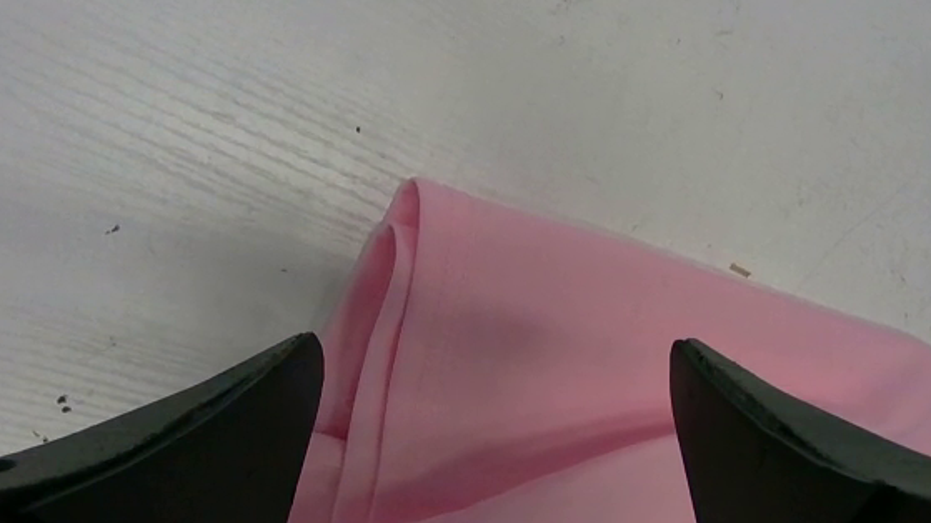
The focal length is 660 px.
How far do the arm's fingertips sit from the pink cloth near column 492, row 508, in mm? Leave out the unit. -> 86
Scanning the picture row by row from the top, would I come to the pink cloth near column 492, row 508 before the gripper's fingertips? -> no
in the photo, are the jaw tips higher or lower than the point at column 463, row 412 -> higher
